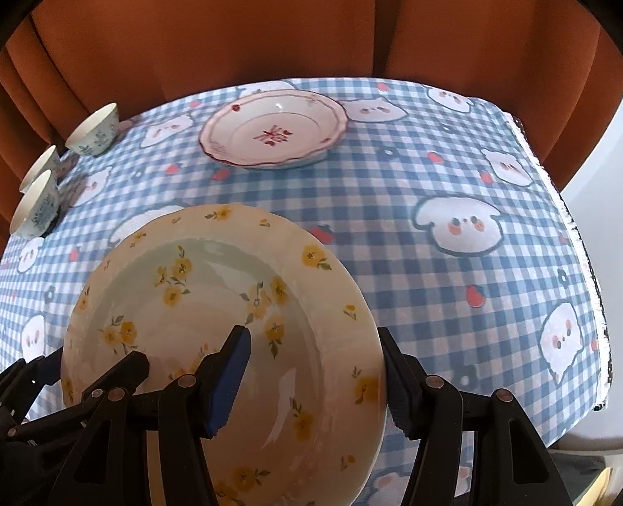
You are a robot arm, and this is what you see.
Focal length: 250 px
I need the actual distance from the blue-and-white checked cloth @ (394, 241) to point (186, 452), not the on-screen one. Report lengths in centimetres.

About 21.3 cm apart.

Give the depth of point (186, 452) relative to the camera. Report lengths in centimetres.

Looks like 4.1 cm.

Checking: how far is the blue-and-white checked cloth @ (394, 241) from my camera right now? Report lengths in centimetres.

Maybe 21.8 cm.

Which one is closer up, point (213, 215) or the white scalloped plate @ (270, 130)?

Point (213, 215), by the look of it.

How far away does point (169, 296) sit from the point where this was shot? Report lengths in centimetres.

Roughly 14.0 cm from the viewpoint.

